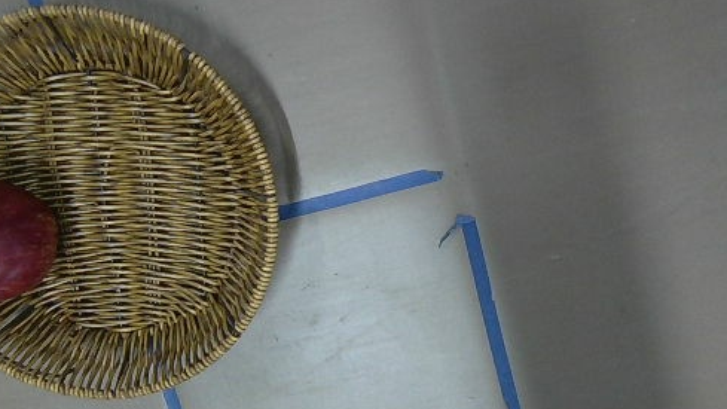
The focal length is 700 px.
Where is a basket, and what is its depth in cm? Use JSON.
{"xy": [76, 103], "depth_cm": 45.6}
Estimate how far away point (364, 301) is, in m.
0.48
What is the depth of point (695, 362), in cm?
47.4
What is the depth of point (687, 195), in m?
0.45
